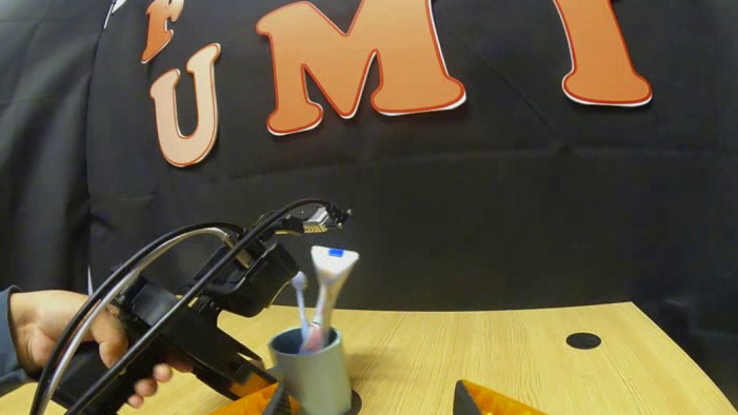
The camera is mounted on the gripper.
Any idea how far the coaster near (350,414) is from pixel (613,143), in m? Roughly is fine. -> Roughly 0.54 m in a straight line.
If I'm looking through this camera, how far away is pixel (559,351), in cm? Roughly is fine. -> It's 36 cm away.
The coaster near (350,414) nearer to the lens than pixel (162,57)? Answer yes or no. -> Yes.
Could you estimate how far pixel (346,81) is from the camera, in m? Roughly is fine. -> Around 0.52 m.
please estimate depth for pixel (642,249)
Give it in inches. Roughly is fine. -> It's 16 in away.
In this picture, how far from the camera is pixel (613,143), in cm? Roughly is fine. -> Looks like 40 cm.
